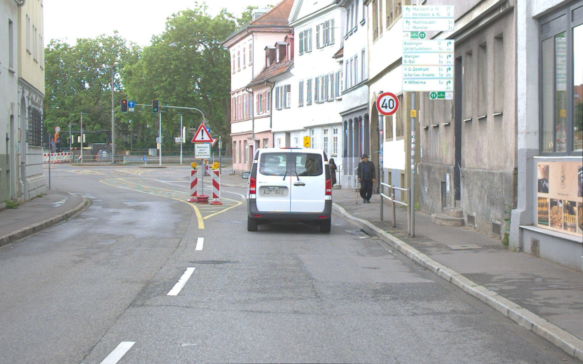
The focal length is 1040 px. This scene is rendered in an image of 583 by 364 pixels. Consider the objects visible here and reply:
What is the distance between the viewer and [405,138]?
3453 cm

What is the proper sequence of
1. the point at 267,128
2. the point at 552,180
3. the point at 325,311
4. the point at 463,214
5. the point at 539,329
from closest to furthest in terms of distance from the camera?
1. the point at 539,329
2. the point at 325,311
3. the point at 552,180
4. the point at 463,214
5. the point at 267,128

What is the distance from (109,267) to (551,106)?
721 centimetres

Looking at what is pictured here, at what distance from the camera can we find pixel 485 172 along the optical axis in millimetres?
21090

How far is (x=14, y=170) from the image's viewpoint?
32377 mm

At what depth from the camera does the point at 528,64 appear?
1698 cm

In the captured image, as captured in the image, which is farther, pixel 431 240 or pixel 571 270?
pixel 431 240

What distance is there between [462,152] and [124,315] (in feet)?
48.1

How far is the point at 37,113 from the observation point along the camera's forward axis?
41.3m

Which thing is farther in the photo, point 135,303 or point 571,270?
point 571,270

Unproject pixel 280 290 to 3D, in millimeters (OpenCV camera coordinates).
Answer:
(-114, 1358, 12628)

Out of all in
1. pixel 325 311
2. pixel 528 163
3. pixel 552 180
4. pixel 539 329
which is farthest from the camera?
pixel 528 163

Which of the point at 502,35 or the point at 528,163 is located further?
the point at 502,35

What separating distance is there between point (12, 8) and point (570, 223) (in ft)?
73.5

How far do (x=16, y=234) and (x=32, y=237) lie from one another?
0.73m

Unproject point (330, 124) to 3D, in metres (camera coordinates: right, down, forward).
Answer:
(2.39, -3.13, 60.61)

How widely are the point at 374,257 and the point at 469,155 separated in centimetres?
582

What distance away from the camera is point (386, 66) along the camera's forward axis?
131ft

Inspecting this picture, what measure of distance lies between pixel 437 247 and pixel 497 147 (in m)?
2.69

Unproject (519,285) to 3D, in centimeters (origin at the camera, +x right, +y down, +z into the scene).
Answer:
(284, 131, 1284)

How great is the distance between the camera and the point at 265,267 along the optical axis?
51.0 feet

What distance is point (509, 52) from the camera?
19.2 metres

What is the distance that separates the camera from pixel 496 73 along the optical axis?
19.8 meters
